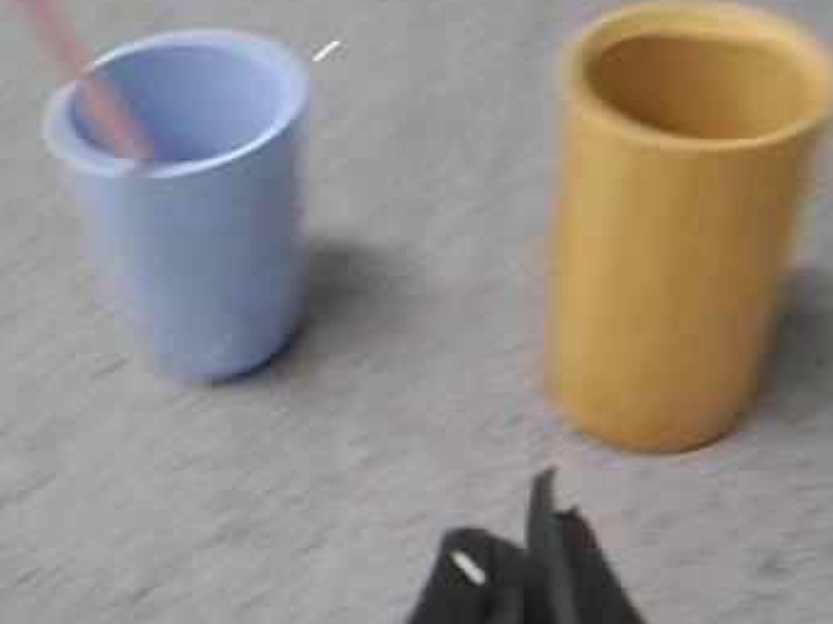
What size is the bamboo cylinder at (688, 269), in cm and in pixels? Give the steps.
Real size: about 15.0 cm
Endpoints: (677, 449), (705, 2)
Size in pixels = sqrt((705 - 677)^2 + (449 - 2)^2) = 448 px
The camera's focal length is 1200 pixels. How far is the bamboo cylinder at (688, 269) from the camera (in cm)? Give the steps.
Distance from the camera = focal length * real size / size in pixels = 1200 * 15.0 / 448 = 40.2 cm
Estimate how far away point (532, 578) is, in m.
0.10
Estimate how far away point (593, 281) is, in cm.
37.7
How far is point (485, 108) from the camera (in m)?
0.58
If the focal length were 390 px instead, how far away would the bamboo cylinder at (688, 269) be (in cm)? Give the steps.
Distance from the camera = focal length * real size / size in pixels = 390 * 15.0 / 448 = 13.1 cm
